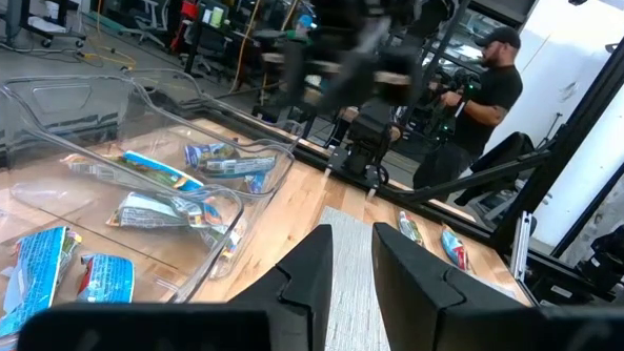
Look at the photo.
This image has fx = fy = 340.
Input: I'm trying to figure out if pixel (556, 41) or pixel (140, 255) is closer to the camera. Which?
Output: Pixel (140, 255)
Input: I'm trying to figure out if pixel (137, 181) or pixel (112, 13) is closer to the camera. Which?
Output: Pixel (137, 181)
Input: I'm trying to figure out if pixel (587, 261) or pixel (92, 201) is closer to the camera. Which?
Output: Pixel (92, 201)
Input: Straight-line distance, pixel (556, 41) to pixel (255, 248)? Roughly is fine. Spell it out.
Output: One hundred forty-seven inches
